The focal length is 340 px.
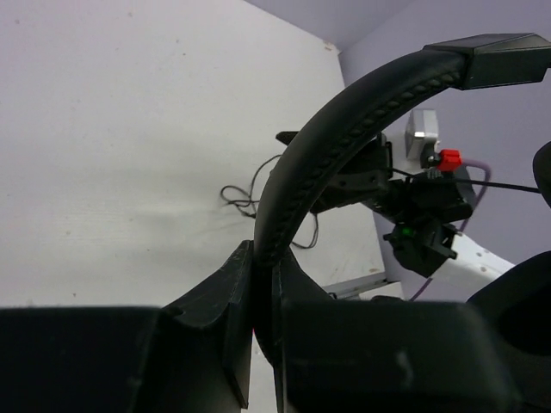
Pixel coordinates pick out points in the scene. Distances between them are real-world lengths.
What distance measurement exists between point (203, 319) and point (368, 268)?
2.767ft

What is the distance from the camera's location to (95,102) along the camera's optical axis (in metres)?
0.508

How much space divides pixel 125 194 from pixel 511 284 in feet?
1.603

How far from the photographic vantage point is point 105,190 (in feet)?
1.603

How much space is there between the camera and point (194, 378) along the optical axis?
5.4 centimetres

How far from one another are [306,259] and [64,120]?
503mm

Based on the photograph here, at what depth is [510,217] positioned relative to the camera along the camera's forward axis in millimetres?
740

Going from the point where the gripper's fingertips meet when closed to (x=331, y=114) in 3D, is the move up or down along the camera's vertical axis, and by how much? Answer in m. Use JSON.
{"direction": "up", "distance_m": 0.045}

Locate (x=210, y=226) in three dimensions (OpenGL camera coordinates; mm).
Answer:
(-118, -27, -589)

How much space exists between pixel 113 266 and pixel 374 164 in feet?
1.235

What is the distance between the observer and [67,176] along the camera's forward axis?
18.10 inches

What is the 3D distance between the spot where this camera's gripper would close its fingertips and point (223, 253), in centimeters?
45.5

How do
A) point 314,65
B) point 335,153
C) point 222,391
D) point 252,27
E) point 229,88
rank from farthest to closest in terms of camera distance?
point 314,65, point 252,27, point 229,88, point 335,153, point 222,391

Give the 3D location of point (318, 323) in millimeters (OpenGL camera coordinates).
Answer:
(4, -11, -34)

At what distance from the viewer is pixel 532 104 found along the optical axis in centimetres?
70.7

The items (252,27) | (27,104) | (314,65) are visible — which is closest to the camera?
(27,104)

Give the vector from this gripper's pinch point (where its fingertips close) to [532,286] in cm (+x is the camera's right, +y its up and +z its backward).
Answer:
(13.3, -2.1, -1.7)

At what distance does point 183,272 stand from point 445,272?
385mm

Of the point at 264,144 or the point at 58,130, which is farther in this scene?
the point at 264,144

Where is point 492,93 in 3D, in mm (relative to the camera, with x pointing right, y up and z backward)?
(491, 270, -762)

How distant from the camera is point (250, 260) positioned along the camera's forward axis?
12.1 cm

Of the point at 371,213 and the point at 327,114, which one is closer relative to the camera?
the point at 327,114

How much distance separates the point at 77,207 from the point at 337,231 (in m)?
0.554

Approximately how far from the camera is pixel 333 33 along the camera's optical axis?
98.4 centimetres

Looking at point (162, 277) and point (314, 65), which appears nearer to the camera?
point (162, 277)

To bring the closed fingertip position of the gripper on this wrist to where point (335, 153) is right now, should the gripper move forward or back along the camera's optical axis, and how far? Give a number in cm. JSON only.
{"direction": "back", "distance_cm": 5.0}

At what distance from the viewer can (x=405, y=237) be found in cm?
43.8
